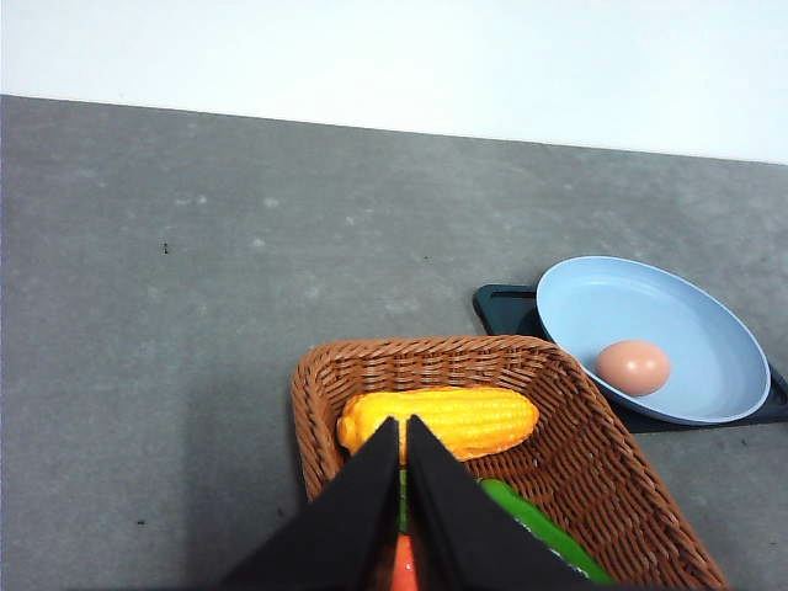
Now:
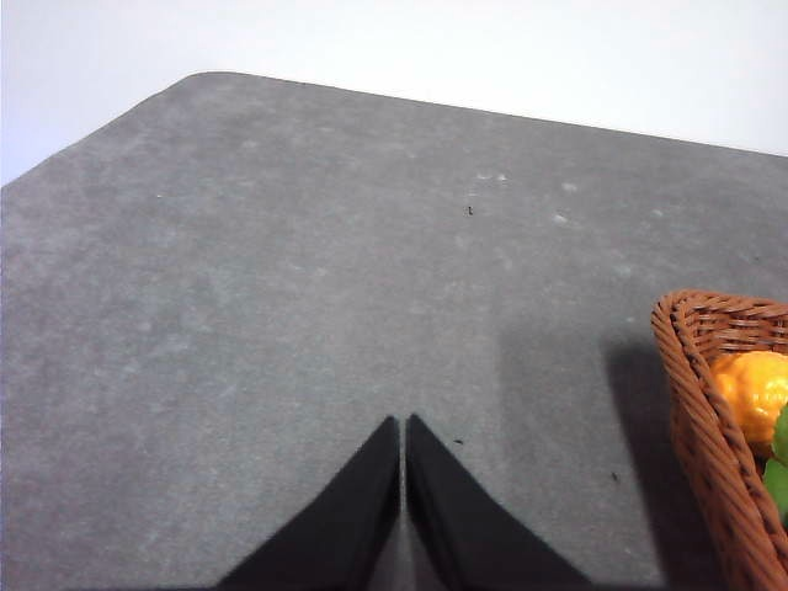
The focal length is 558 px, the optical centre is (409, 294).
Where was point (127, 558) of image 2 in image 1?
out of view
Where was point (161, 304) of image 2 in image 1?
out of view
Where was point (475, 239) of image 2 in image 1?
[170, 285]
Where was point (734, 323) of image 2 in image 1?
[366, 363]
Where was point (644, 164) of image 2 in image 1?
[345, 163]
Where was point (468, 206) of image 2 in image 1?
[164, 243]
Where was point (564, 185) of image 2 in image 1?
[266, 200]
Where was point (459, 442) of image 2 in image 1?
[142, 523]
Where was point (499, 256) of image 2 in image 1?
[194, 301]
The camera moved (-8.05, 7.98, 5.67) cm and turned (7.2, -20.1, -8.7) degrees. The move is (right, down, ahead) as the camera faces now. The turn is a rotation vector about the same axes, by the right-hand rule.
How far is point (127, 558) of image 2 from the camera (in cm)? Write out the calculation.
Match in image 1: out of view, so can't triangulate
Depth ≈ 20.8 cm
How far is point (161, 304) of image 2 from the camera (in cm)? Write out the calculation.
Match in image 1: out of view, so can't triangulate
Depth ≈ 32.9 cm
